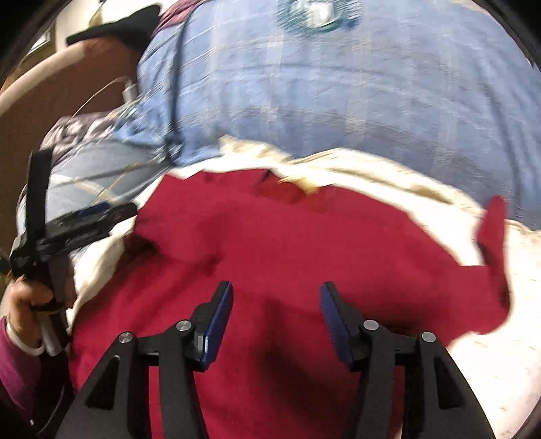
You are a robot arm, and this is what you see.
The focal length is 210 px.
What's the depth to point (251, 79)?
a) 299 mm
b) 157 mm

a

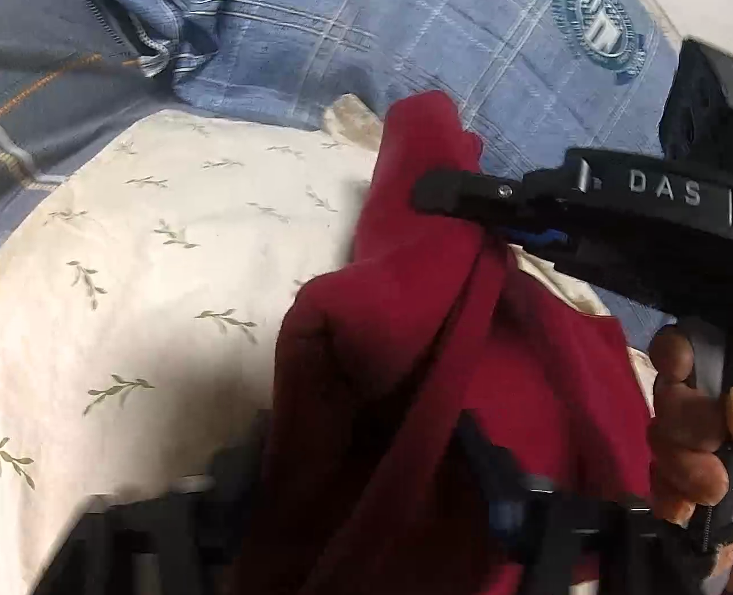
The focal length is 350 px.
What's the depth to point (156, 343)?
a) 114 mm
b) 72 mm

a

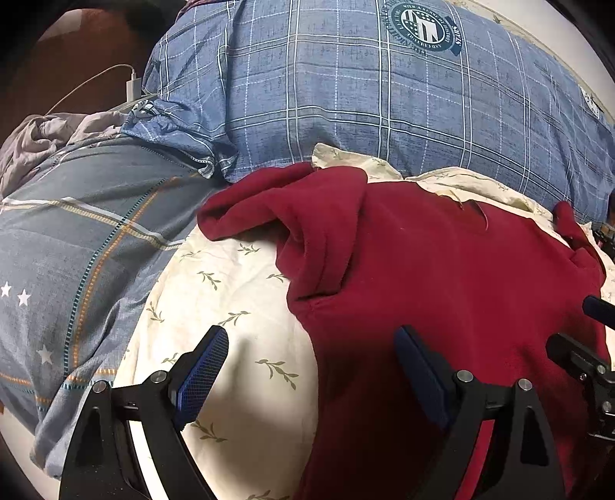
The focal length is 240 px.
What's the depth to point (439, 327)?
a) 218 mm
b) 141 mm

b

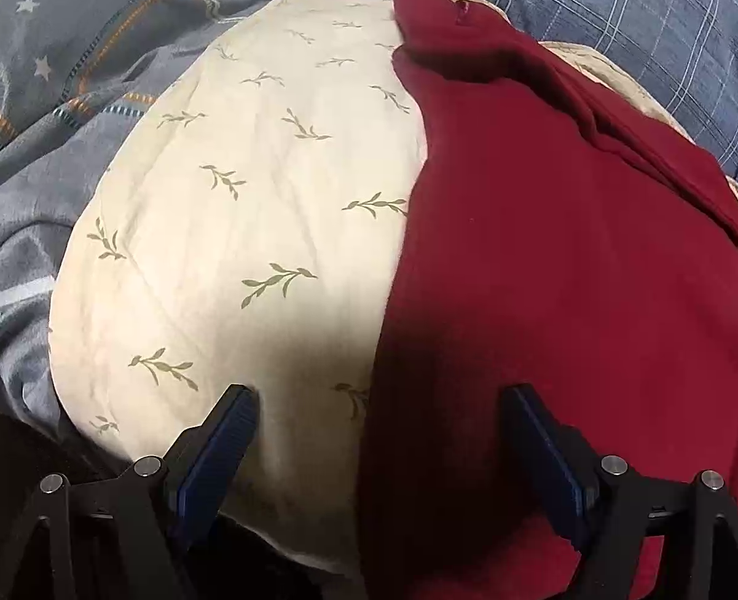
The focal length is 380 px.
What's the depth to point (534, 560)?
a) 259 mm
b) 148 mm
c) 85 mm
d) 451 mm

c

